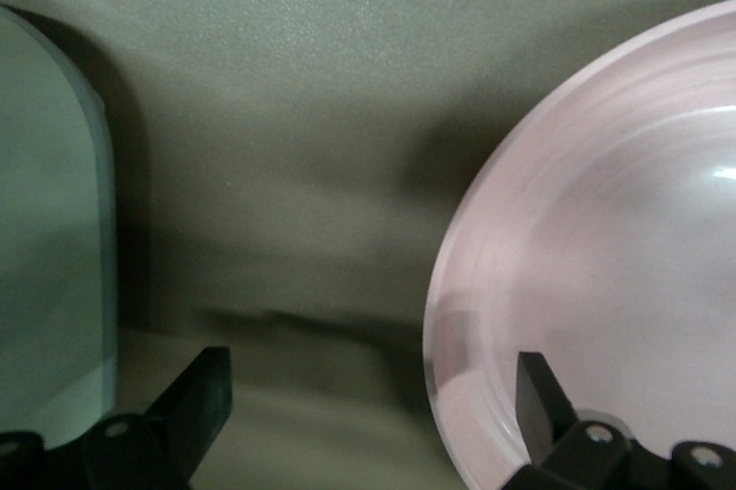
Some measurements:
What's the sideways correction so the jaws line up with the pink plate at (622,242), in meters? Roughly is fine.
0.08 m to the right.

